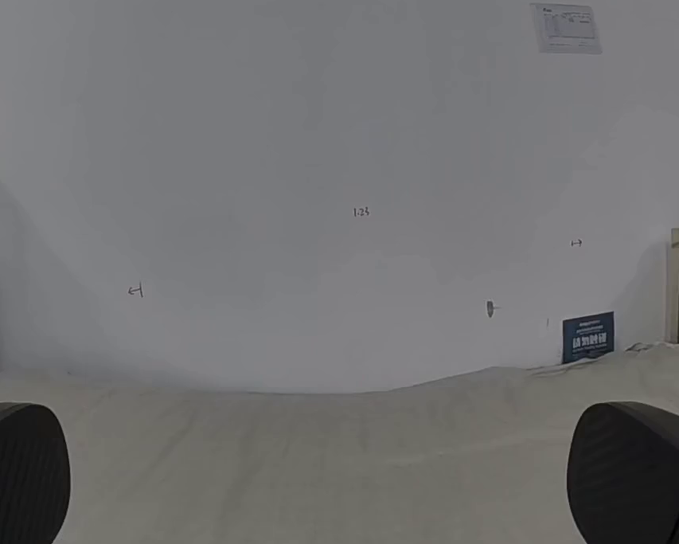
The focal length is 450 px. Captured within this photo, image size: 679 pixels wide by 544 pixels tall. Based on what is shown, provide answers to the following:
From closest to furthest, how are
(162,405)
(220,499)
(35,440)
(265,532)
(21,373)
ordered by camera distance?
(35,440) → (265,532) → (220,499) → (162,405) → (21,373)

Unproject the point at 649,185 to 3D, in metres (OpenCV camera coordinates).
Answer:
(0.957, -0.219, 1.164)

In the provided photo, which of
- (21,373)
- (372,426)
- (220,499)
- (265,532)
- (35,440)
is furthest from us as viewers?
(21,373)

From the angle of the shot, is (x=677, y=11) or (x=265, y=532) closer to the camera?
(x=265, y=532)

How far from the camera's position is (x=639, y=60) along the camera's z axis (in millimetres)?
1118

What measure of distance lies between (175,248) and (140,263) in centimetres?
11.8

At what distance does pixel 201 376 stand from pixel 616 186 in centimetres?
131.6

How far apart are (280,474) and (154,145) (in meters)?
0.918

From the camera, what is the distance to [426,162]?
1.161 metres

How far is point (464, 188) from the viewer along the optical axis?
46.05 inches

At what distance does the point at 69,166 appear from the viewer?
1.172m

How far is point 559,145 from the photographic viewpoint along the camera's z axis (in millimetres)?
1154

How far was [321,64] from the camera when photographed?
1.131 m

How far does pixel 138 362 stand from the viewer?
123.1cm

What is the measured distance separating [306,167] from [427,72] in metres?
0.426

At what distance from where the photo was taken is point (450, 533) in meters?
0.556

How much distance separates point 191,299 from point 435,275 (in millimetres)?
664

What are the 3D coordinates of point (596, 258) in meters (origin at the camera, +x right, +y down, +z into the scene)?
(0.747, -0.012, 1.189)

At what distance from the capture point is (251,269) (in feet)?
3.927

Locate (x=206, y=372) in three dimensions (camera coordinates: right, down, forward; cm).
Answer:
(-36.7, 29.1, 122.8)

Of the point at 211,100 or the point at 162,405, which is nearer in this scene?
the point at 162,405

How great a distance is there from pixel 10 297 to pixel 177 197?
696 mm

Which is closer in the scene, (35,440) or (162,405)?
(35,440)
